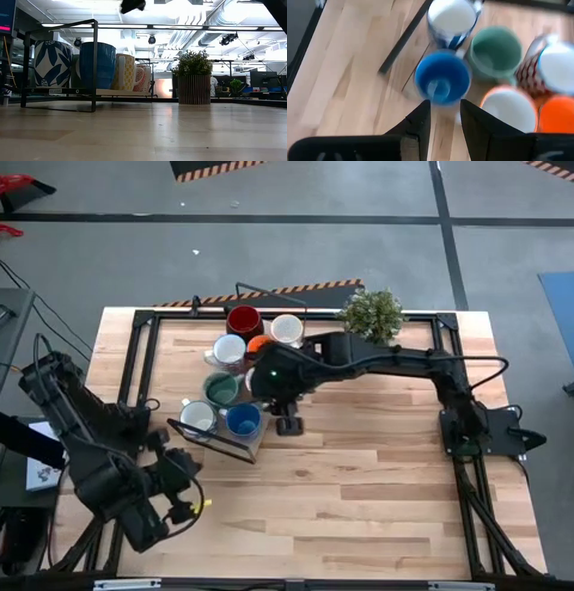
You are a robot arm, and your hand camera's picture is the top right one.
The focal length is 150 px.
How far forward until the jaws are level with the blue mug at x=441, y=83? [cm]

20

